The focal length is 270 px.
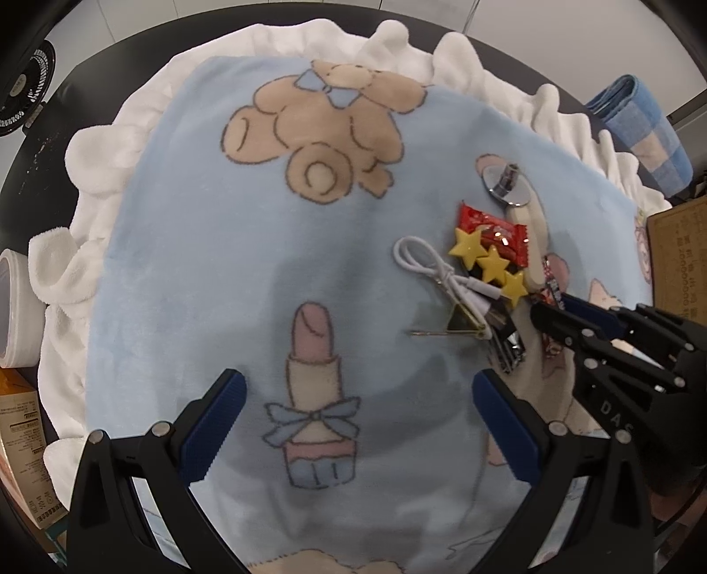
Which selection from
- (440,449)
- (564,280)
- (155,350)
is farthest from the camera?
(564,280)

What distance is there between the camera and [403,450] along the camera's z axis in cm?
12.6

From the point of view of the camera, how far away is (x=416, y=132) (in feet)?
0.50

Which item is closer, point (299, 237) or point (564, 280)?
point (299, 237)

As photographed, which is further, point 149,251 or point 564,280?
point 564,280

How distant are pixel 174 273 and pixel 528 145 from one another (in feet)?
0.89

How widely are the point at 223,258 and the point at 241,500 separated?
13.2 centimetres

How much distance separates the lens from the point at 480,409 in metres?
0.10

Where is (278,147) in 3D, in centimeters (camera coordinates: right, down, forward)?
(-4.7, -8.3, 13.4)

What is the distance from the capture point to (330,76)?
14.4cm

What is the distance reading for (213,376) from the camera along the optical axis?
0.11m

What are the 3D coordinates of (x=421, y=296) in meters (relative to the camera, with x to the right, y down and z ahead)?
(0.032, 0.002, 0.138)

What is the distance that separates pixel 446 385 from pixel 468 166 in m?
0.14

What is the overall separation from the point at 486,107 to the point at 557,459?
23.5 cm

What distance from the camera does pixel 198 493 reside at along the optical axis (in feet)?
0.33

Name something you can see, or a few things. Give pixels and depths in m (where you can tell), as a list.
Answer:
- blue checked cloth (640,128)
- blanket (199,265): 0.119 m

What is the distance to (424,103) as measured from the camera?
0.15 metres

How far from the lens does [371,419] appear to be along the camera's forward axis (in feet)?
0.41
